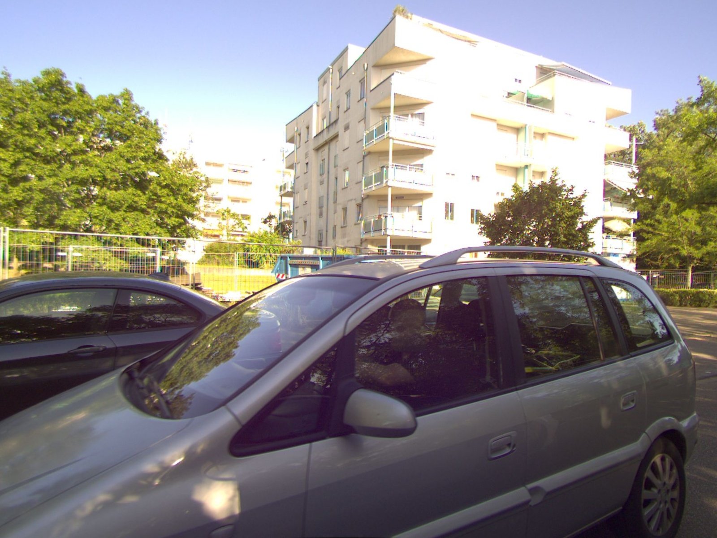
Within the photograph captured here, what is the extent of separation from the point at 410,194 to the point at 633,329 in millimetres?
26059

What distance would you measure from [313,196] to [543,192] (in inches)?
986

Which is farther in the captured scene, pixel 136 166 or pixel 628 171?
pixel 136 166

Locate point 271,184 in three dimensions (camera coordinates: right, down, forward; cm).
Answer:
(-1549, -1443, 7823)

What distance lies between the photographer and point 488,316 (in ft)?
8.17

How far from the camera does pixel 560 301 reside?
238 centimetres

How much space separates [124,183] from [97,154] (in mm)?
5424

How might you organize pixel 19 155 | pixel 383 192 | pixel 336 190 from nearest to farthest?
1. pixel 19 155
2. pixel 383 192
3. pixel 336 190

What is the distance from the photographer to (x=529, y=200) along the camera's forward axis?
55.3ft

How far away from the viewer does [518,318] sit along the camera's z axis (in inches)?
101

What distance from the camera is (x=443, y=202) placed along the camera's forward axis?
30.7 m

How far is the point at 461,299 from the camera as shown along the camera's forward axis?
77.6 inches

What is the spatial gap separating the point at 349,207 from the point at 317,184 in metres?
8.32

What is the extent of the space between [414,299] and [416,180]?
25.2 m

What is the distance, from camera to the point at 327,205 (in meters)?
36.3

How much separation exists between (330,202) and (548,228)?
2140 centimetres

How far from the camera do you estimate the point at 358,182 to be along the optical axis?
30166mm

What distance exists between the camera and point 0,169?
20996 millimetres

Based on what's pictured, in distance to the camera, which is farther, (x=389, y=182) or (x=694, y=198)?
(x=389, y=182)

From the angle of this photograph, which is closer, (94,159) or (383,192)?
(94,159)

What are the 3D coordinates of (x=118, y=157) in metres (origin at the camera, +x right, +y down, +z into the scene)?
(-11.74, -5.24, 21.39)

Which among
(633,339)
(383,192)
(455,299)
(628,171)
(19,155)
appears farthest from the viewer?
(383,192)

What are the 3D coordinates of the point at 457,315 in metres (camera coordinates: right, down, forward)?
(0.55, 0.25, 2.47)
